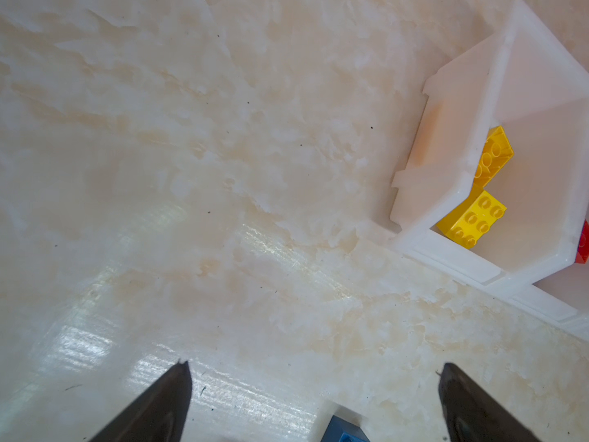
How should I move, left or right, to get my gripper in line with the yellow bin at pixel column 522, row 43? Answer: right
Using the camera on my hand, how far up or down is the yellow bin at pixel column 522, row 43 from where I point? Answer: 10.6 centimetres up
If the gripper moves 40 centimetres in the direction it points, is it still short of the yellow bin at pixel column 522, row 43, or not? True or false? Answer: false
